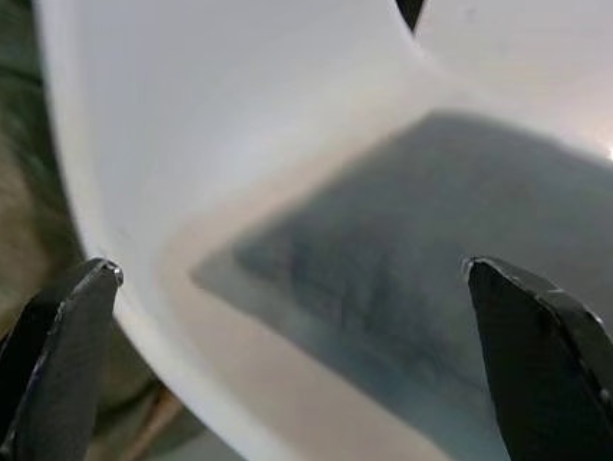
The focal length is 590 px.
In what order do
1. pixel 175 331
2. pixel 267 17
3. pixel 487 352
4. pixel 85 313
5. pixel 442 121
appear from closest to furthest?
pixel 85 313 → pixel 487 352 → pixel 175 331 → pixel 267 17 → pixel 442 121

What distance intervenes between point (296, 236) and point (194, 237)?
0.08 m

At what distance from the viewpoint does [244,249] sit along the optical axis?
1.388ft

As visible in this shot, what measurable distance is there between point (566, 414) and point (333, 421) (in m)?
0.29

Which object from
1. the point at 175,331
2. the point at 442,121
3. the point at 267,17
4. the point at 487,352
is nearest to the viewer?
the point at 487,352

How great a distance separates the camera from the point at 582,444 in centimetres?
8.0

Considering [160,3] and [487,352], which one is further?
[160,3]

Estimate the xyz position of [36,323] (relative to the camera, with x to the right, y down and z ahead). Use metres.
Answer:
(-0.038, 0.013, 0.080)

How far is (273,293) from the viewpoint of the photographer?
1.347ft

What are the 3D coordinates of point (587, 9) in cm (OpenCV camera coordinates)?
(38.8, -30.8, 84.8)

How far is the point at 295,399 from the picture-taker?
35.6 cm

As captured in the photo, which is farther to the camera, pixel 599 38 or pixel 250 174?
pixel 599 38

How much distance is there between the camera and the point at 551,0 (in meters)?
0.80

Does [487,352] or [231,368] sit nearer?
[487,352]

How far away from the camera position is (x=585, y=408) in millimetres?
80

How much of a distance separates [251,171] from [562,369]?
389mm

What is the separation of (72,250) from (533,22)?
2.289ft

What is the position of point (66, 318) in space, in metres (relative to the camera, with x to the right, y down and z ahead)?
(-0.034, 0.012, 0.082)

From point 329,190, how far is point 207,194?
10.7 cm

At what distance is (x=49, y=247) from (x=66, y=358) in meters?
0.28

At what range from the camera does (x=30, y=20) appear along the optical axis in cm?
30.8

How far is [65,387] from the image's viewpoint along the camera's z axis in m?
0.08

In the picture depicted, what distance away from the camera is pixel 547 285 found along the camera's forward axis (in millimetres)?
97
